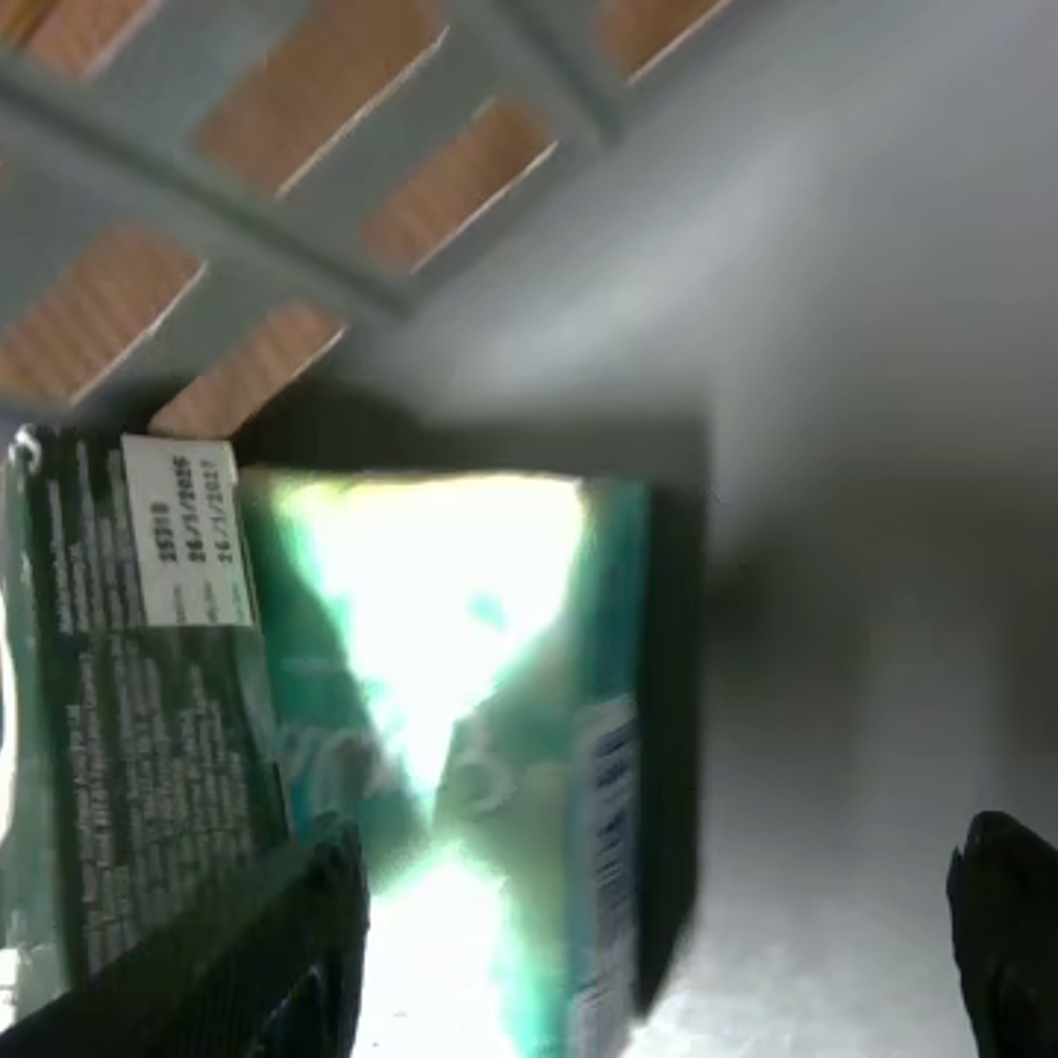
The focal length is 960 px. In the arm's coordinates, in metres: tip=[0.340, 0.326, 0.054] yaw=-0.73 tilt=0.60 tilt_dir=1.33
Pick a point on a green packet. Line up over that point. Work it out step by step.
Green packet: at (451, 586)
Spot straight below the gripper: (713, 805)
Error right in the image ≈ -0.028 m
Error up in the image ≈ 0.028 m
Image right, in the arm's axes = (cos(yaw), sin(yaw)) = (cos(-0.73), sin(-0.73)) = (0.745, -0.667)
Image up, in the arm's axes = (-sin(yaw), cos(yaw)) = (0.667, 0.745)
Move = error right * image right + error up * image up = -0.028 * (0.745, -0.667) + 0.028 * (0.667, 0.745) = (-0.002, 0.040) m
Target = tip + move = (0.340, 0.326) + (-0.002, 0.040) = (0.338, 0.366) m
Length of the move = sqrt((-0.002)^2 + 0.040^2) = 0.040 m
Lined up before moving (within 0.02 m)? 0.040 >= 0.02, so no
